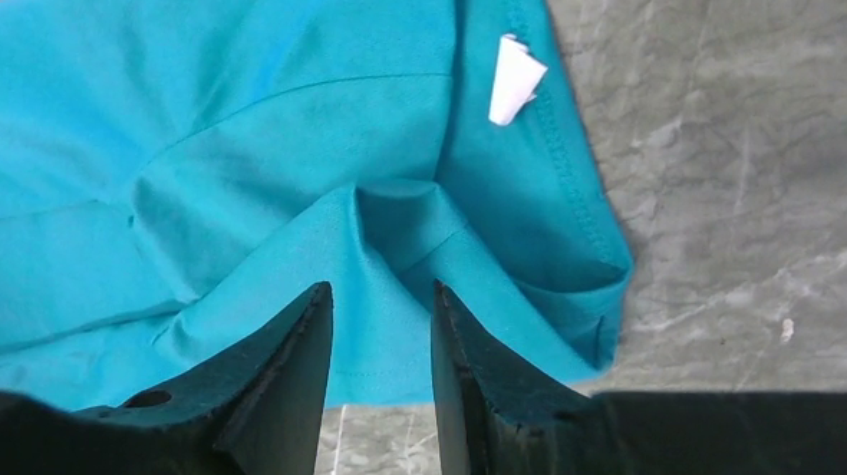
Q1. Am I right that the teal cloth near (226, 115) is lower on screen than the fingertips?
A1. Nope.

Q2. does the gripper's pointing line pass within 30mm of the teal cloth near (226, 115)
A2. Nope.

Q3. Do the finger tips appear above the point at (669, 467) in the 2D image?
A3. Yep.

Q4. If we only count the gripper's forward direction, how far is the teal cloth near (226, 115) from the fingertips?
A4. About 10.9cm.

